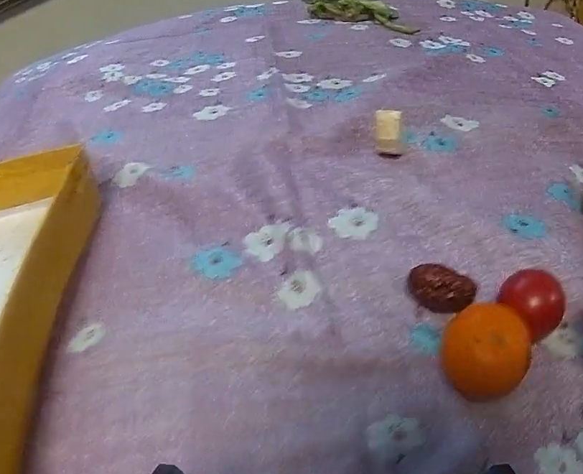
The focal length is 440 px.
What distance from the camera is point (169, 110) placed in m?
0.346

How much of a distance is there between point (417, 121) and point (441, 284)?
0.522 feet

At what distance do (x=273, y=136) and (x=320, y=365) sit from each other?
16.9cm

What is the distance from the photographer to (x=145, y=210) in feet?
0.815

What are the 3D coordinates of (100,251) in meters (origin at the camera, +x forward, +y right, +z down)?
(0.230, -0.105, 0.003)

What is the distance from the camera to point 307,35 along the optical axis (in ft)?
1.485

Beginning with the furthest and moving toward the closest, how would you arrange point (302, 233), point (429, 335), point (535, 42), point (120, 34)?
point (120, 34), point (535, 42), point (302, 233), point (429, 335)

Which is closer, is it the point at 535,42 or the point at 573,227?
the point at 573,227

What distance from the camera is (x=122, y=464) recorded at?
0.142m

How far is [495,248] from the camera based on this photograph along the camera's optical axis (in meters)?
0.200

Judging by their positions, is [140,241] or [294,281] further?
[140,241]

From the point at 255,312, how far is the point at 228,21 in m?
0.468

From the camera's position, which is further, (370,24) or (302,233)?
(370,24)

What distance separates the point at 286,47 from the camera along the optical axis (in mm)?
429

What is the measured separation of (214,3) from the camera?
1.114 m

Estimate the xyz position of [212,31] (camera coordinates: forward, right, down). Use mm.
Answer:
(502, -100, -260)

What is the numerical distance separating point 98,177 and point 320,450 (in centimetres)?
23.0

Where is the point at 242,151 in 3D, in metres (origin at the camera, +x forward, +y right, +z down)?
(0.278, -0.031, -0.055)

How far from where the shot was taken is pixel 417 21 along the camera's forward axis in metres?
0.487

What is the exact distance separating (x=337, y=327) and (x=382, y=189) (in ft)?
0.305

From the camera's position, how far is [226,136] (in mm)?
296

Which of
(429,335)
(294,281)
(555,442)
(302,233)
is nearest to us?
(555,442)

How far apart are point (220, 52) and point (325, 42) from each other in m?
0.107
